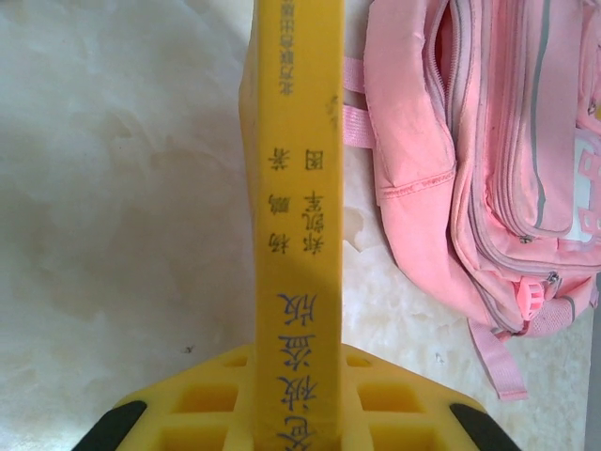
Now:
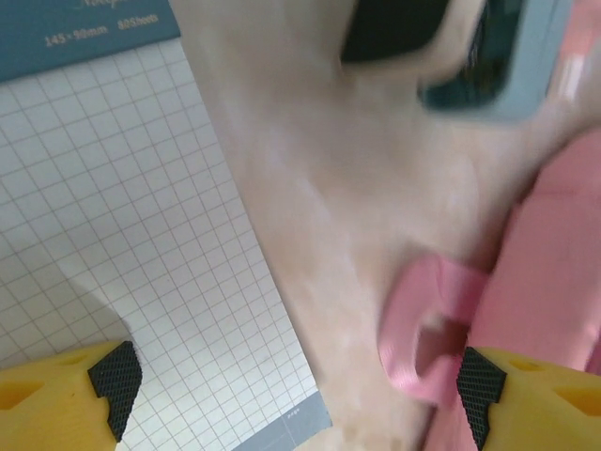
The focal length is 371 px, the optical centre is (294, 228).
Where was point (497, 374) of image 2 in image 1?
on the gripper
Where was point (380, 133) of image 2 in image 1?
out of view
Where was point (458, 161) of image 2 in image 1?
out of view
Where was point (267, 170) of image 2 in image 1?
out of view
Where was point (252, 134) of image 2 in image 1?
out of view
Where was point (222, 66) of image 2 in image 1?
out of view
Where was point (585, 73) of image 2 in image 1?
out of view
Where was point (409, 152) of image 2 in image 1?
out of view
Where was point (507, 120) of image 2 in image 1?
out of view
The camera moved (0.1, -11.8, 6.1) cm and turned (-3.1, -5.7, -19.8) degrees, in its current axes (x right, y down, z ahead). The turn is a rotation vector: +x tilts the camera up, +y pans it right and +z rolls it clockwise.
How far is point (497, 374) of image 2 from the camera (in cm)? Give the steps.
Same point in image 1: it moves with the camera, so can't triangulate
Depth by eye ≈ 7.8 cm
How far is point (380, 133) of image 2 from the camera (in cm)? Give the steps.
Same point in image 1: out of view, so can't triangulate
Depth by eye ≈ 13.4 cm
